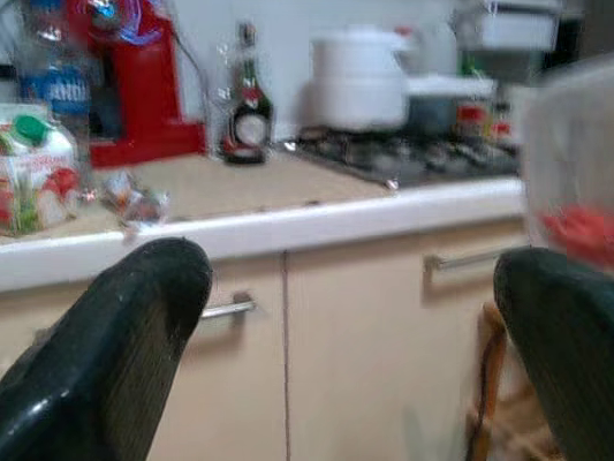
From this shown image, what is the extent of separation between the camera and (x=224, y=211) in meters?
0.48

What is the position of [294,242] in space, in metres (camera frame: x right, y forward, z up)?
(-0.013, 0.483, -0.012)

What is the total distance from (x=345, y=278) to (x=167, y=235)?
204 millimetres

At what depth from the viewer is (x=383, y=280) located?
21.89 inches

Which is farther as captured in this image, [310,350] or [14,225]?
[310,350]

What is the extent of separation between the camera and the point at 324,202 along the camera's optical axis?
51.8 cm

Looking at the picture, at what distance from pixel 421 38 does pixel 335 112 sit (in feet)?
0.83

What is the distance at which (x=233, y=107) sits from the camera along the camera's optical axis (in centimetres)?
82.6

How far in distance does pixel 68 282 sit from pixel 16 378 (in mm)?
384

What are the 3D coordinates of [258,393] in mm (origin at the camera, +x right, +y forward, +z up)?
(-53, 529, -181)

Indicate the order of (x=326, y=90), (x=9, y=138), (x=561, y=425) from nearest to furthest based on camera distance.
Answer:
(x=561, y=425), (x=9, y=138), (x=326, y=90)

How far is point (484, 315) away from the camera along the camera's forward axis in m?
0.64

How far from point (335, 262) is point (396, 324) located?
0.13 meters

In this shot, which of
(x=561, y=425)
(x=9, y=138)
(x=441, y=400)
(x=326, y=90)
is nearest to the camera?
(x=561, y=425)

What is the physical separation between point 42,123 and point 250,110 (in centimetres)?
46.7

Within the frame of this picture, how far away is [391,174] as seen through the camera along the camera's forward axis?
1.994 ft

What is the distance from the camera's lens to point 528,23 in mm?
1078

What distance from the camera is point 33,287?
39.4 cm

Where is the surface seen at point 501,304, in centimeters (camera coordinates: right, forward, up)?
(4.1, 9.8, -1.5)

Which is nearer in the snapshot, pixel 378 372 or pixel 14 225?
pixel 14 225

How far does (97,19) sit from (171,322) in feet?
2.19

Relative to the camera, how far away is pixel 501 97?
0.95 metres

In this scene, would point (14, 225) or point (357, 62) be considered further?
point (357, 62)
